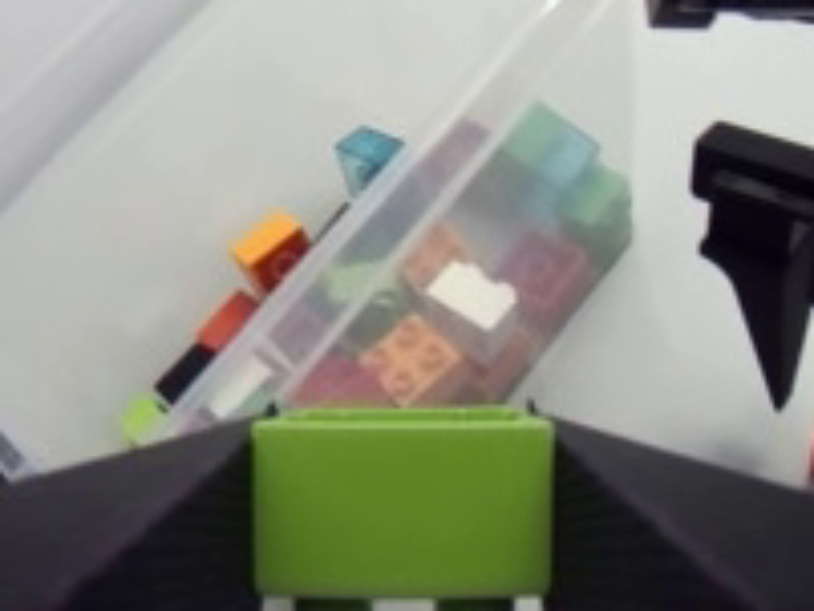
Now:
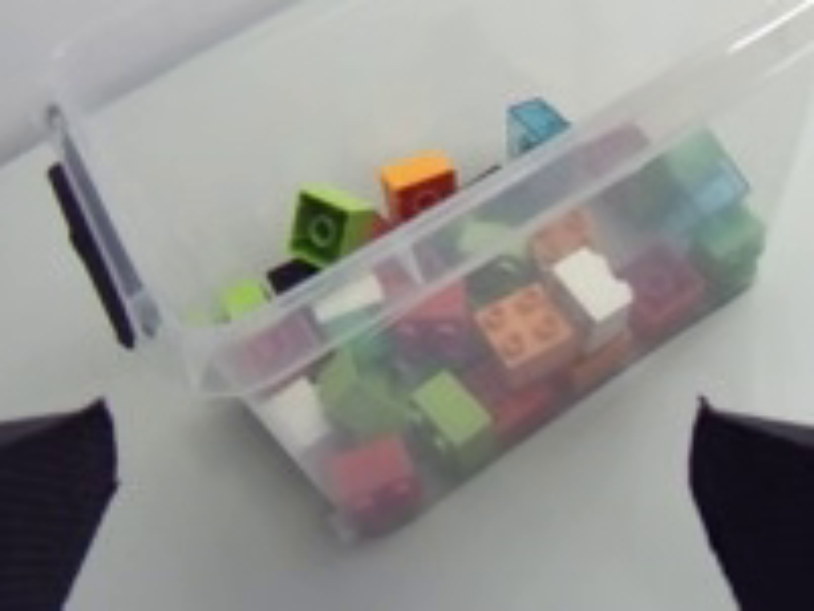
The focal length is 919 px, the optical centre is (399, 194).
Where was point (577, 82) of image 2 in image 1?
[397, 96]
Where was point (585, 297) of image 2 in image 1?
[469, 309]
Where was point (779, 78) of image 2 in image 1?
[594, 30]
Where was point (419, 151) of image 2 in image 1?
[262, 219]
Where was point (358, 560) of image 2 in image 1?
out of view
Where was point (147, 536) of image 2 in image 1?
out of view
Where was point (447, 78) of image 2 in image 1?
[268, 135]
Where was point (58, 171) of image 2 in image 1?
out of view
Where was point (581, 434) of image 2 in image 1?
hidden
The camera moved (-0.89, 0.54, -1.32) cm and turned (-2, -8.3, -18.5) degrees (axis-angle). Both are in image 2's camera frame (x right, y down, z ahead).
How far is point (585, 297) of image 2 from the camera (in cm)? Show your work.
In image 1: (469, 309)
Lens distortion: small
Without the rotation = (469, 309) rotated by (2, 8.3, 18.5) degrees = (566, 317)
Disparity in y = 317 - 297 = 20 px
Pixels from centre = 317 - 194 = 123 px
Depth = (focal length * move down - pixels from centre * move ahead) / disparity = (919 * 0.54 - 123 * (-1.32)) / 20 = (496.26 - (-162.36)) / 20 = 658.62 / 20 = 32.9 cm
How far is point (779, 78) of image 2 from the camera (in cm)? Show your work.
In image 1: (594, 30)
Lens distortion: too large to triangulate
Estimated depth ≈ 31.0 cm
